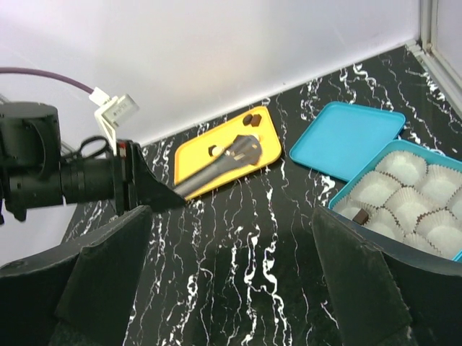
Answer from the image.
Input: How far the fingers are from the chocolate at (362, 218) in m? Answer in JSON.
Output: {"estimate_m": 0.393}
